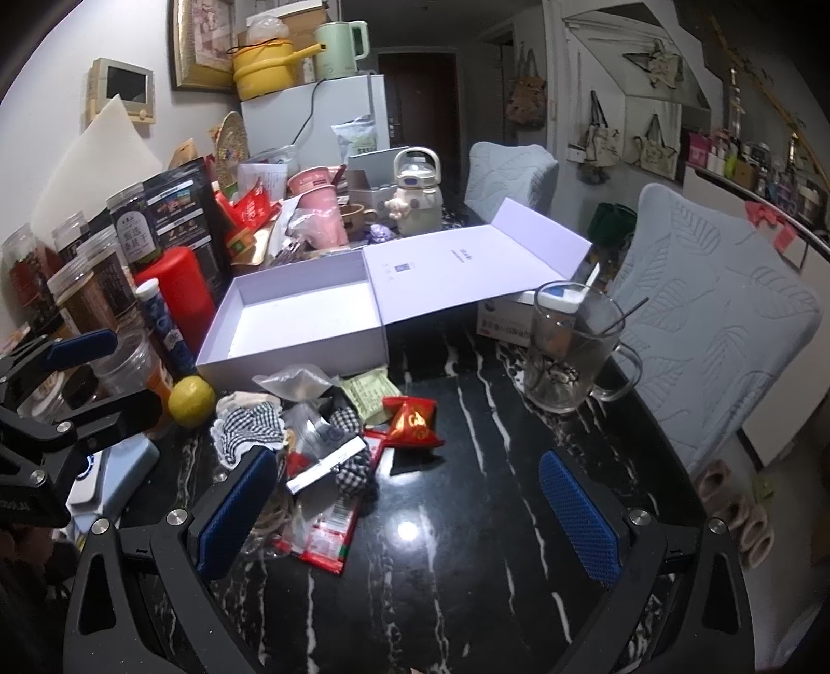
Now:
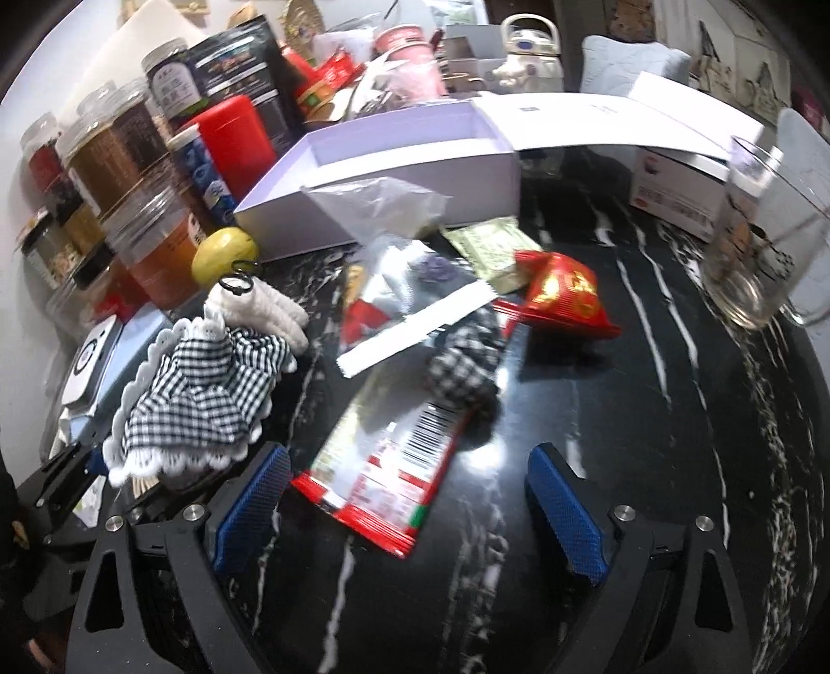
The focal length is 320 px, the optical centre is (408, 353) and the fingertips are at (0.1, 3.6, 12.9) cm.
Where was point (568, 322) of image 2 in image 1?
[411, 443]
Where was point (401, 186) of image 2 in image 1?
[311, 375]
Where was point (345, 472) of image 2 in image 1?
[301, 534]
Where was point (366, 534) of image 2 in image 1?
[318, 564]
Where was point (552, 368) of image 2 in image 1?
[408, 467]
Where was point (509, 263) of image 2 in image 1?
[380, 405]
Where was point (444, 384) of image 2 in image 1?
[341, 487]
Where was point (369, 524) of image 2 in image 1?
[318, 559]
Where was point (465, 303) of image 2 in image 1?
[348, 450]
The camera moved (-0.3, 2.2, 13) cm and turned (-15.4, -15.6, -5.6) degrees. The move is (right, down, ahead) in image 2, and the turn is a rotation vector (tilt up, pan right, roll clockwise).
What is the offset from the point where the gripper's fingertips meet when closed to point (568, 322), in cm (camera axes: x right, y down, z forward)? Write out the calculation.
In image 1: (411, 443)
Lens distortion: too large to triangulate
Estimated depth ≈ 13.3 cm
Right of the camera ≈ 7.3 cm
Down from the camera ≈ -1.4 cm
From the fingertips = (right, down, depth) - fingertips = (7.3, -1.4, 13.3) - (0.1, 3.6, 12.9) = (7.2, -5.0, 0.4) cm
If I closed now, would that point be between the fingertips? no
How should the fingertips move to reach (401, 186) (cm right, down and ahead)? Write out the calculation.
In image 1: (311, 375)
Lens distortion: too large to triangulate
Estimated depth ≈ 15.1 cm
Right of the camera ≈ -0.4 cm
Down from the camera ≈ -8.7 cm
From the fingertips = (right, down, depth) - fingertips = (-0.4, -8.7, 15.1) - (0.1, 3.6, 12.9) = (-0.5, -12.3, 2.2) cm
If I closed now, would that point be between the fingertips? no
